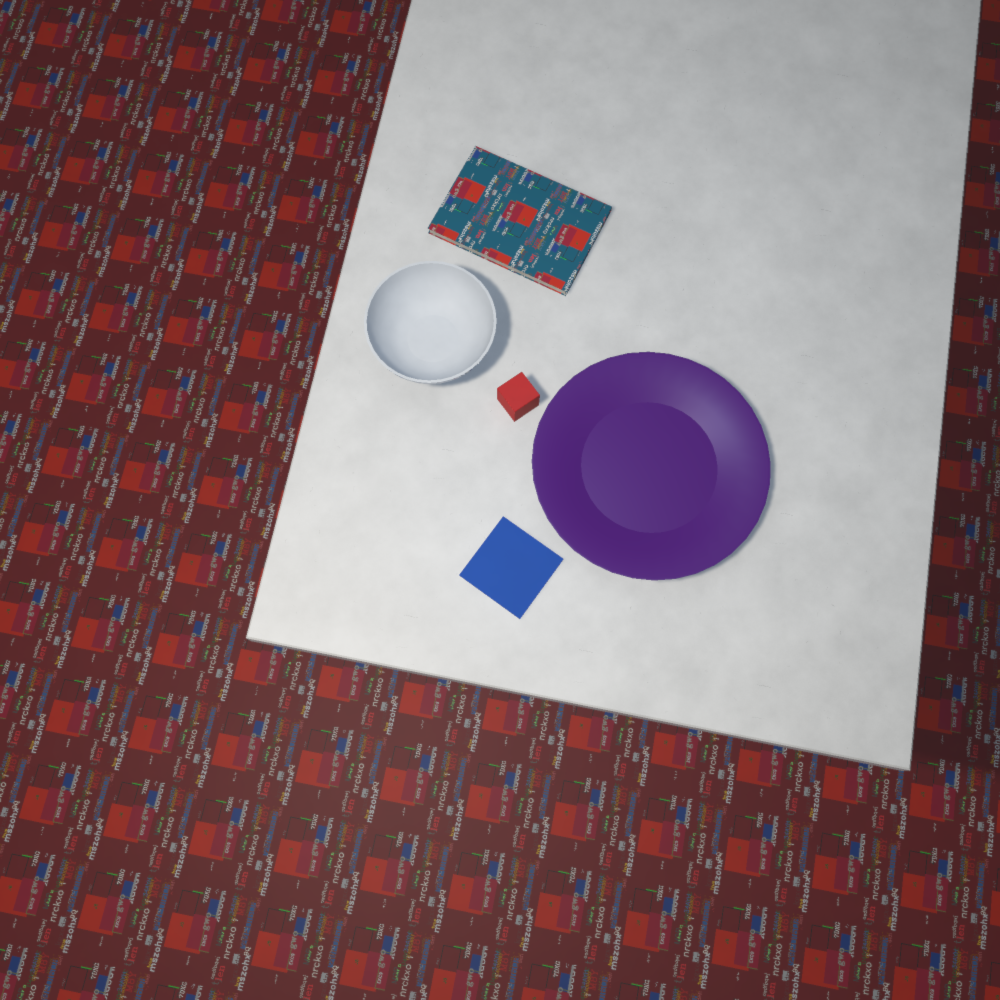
The z-distance from the camera to the plate at (651,466) is 1.2 metres.
The range from the camera to the block at (518,396) is 1.2 metres.
Of the bowl at (430,322) and the spot at pixel (320,304), the more distant from the viewpoint is the spot at pixel (320,304).
The bowl at (430,322) lies at a distance from the spot at pixel (561,672) of about 0.4 metres.
From the lens, the book at (520,220) is about 1.3 metres away.
The camera's distance to the spot at pixel (561,672) comes out to 1.1 metres.
